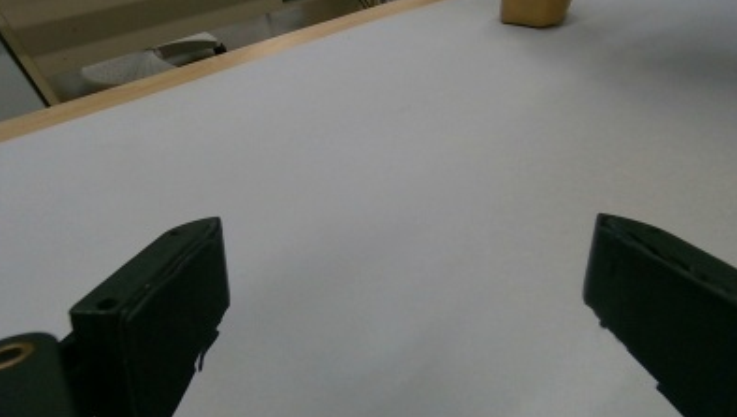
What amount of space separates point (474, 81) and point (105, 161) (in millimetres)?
293

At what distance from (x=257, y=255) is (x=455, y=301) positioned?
0.104m

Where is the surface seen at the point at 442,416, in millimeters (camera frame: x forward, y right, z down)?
(152, 28, 78)

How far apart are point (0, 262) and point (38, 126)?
21.8 cm

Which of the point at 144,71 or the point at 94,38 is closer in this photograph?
the point at 94,38

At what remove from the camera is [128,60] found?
5.170ft

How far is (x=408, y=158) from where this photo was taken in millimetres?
269

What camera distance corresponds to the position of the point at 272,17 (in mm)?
1397

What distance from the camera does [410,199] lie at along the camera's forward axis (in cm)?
23.9

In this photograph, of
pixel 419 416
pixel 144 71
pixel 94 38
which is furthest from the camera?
pixel 144 71

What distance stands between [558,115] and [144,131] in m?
0.313

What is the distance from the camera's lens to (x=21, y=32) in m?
1.015

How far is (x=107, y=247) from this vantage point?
222mm

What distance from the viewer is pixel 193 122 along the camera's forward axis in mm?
317

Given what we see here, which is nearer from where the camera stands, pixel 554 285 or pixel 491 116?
pixel 554 285

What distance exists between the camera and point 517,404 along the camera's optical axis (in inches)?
6.04

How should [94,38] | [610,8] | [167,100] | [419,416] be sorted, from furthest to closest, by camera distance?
[94,38]
[610,8]
[167,100]
[419,416]

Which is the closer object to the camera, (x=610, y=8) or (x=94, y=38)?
(x=610, y=8)

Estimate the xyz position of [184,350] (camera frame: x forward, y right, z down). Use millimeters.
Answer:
(73, -34, 26)

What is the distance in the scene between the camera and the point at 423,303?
0.187 meters

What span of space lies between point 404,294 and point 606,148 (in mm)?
176

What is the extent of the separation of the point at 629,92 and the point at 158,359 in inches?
14.30

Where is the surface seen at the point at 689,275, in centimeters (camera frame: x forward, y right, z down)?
(6.9, 5.4, 1.1)
